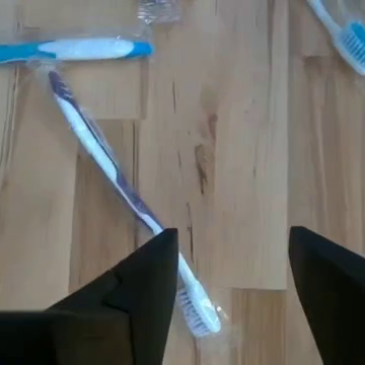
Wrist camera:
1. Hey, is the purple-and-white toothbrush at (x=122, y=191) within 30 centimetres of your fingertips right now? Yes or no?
yes
